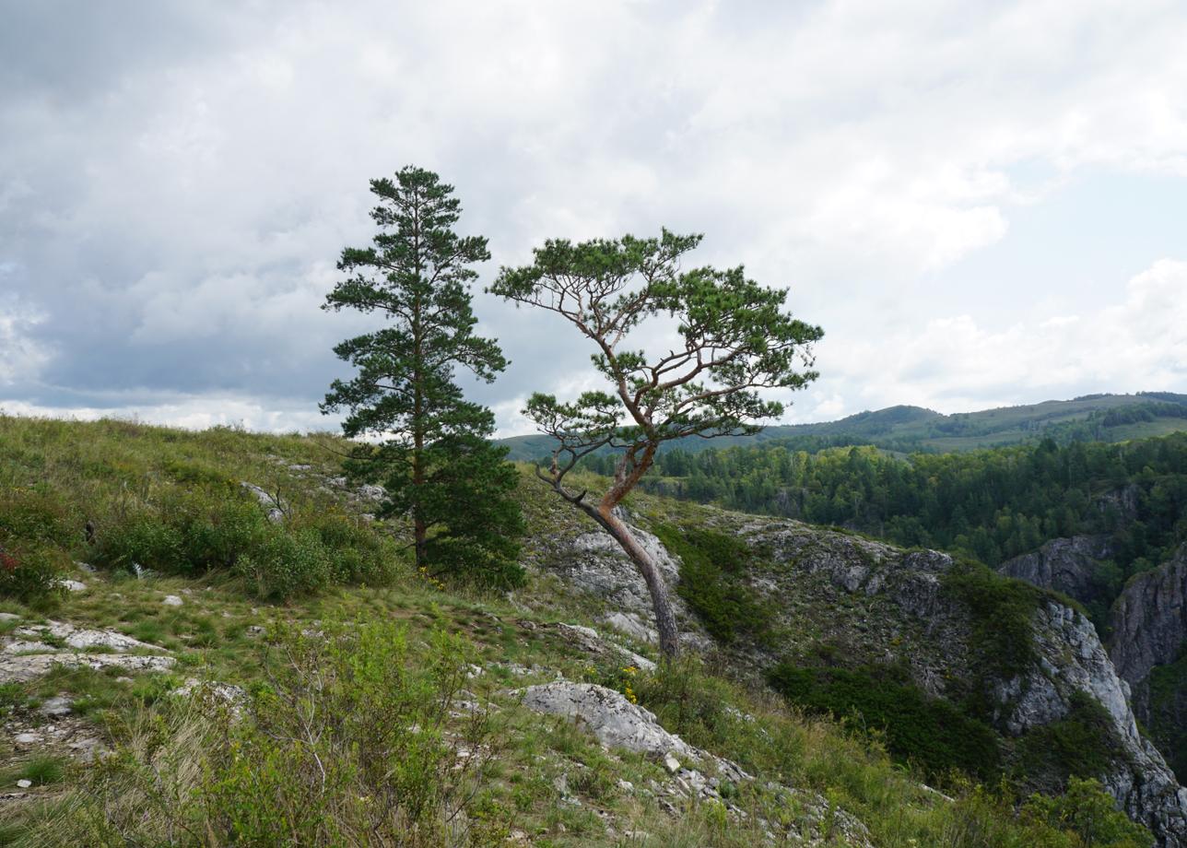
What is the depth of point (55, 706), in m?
5.363
